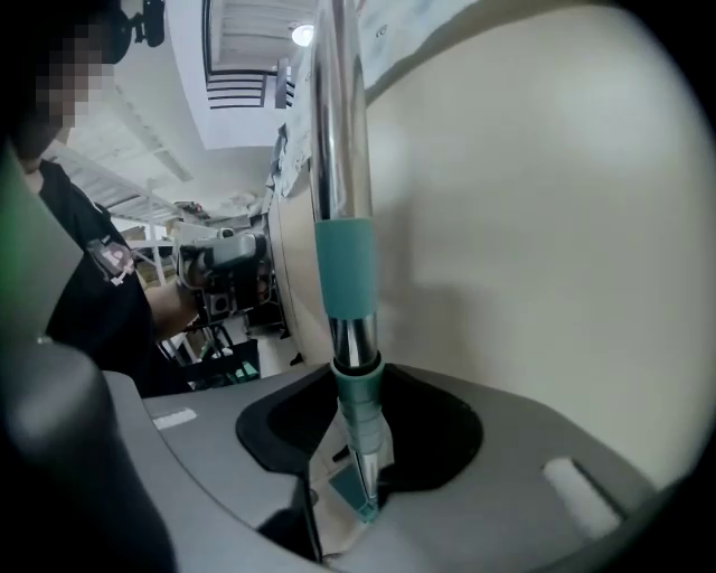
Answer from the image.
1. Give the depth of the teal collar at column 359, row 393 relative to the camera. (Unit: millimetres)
The teal collar at column 359, row 393 sits about 90 mm away.
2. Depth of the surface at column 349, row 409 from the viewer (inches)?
Looks like 3.7 in.
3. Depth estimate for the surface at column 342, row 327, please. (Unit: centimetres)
The camera is 8.2 cm from the surface at column 342, row 327.
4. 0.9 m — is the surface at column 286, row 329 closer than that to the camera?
No.
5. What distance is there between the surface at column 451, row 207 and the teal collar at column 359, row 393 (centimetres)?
Estimated: 15.1 cm.
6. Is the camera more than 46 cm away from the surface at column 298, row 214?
Yes.
